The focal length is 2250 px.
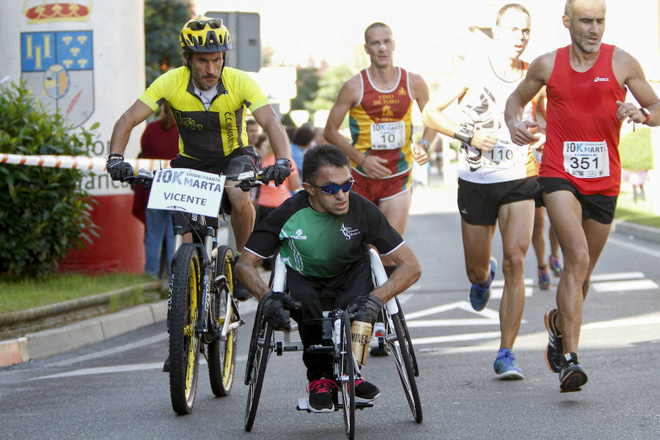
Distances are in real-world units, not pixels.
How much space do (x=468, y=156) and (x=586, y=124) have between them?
2.25 meters

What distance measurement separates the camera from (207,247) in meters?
12.6

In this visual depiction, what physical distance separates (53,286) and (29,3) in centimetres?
475

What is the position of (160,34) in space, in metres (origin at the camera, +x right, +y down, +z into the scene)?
(-3.34, -3.65, 44.25)

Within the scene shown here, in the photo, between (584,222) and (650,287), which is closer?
(584,222)

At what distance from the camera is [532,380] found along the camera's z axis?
1313cm

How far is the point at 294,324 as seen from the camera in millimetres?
10477

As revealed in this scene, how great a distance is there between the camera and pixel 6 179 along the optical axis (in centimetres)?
1977

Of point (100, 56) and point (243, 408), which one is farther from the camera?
point (100, 56)

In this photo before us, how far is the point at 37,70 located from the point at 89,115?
0.75 meters

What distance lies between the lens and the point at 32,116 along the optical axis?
20734 millimetres

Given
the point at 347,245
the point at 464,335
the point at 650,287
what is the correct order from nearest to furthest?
the point at 347,245, the point at 464,335, the point at 650,287

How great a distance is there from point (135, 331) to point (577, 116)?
8292 millimetres

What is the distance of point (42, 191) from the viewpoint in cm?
2020

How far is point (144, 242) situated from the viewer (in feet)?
77.5

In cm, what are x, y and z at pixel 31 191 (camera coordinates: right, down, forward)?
(-267, -25, 2014)

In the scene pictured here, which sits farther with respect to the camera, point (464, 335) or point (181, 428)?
point (464, 335)

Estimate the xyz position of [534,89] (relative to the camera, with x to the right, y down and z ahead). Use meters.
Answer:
(1.17, -0.75, 12.87)

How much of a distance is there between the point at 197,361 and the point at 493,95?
3.30 m

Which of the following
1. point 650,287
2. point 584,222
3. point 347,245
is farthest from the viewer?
point 650,287

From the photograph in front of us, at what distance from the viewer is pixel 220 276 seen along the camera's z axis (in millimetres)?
12742

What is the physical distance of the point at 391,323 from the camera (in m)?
10.7

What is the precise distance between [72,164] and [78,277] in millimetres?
2234
